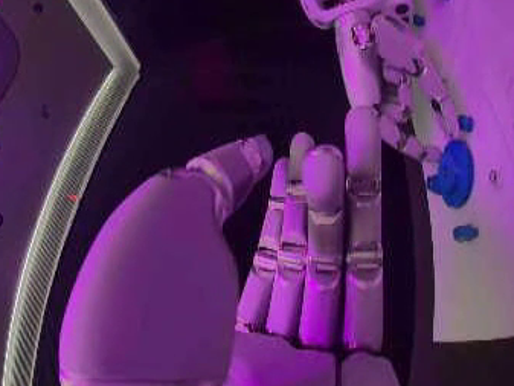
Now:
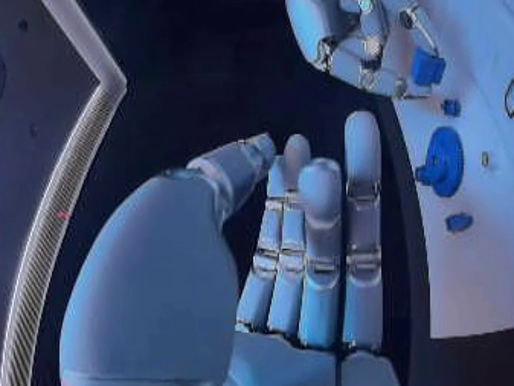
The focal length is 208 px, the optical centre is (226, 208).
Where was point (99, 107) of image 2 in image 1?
[112, 92]
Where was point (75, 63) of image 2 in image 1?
[89, 47]
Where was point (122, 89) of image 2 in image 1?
[135, 74]
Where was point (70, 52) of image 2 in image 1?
[84, 36]
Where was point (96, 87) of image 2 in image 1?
[109, 72]
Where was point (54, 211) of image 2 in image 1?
[64, 192]
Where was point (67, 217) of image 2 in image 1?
[78, 199]
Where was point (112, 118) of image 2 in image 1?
[124, 103]
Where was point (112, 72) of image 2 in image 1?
[125, 57]
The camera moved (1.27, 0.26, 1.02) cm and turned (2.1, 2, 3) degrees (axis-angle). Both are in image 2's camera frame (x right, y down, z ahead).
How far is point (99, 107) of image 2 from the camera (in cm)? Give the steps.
In image 1: (112, 92)
Lens distortion: too large to triangulate
Depth by eye ~ 158.8 cm
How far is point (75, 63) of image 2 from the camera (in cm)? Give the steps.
In image 1: (89, 47)
Lens distortion: too large to triangulate
Depth by eye ~ 144.6 cm
